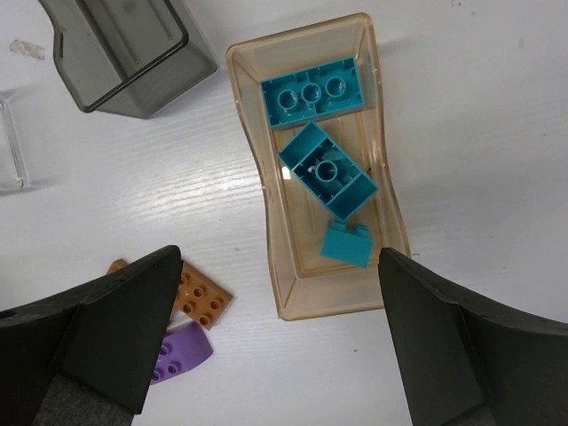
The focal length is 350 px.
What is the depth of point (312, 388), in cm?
27.5
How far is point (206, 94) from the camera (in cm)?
25.8
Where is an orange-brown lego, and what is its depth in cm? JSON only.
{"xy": [201, 299], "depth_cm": 26.8}
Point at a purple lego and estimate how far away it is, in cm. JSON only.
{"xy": [186, 348], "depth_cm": 26.7}
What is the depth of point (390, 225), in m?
0.251
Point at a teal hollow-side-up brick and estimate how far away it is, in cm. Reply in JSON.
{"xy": [312, 155], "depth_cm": 21.3}
